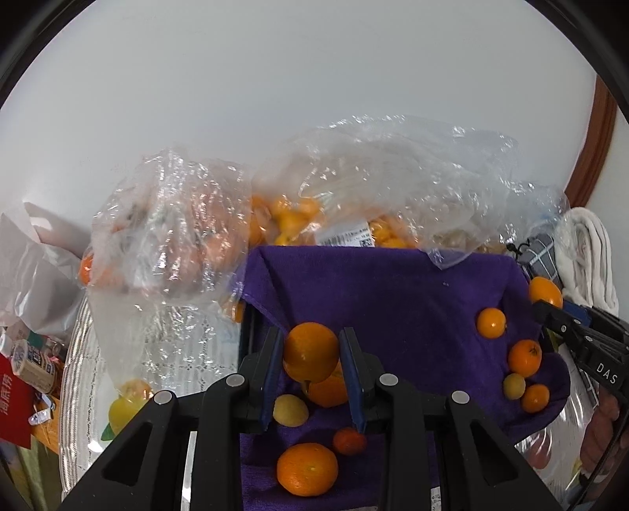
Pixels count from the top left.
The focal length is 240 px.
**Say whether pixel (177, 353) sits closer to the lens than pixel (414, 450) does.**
no

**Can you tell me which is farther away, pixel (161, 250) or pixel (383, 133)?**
pixel (383, 133)

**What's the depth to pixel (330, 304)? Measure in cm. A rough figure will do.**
22 cm

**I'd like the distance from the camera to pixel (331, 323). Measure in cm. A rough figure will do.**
21 cm

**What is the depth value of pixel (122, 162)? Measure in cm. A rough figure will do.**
22 cm

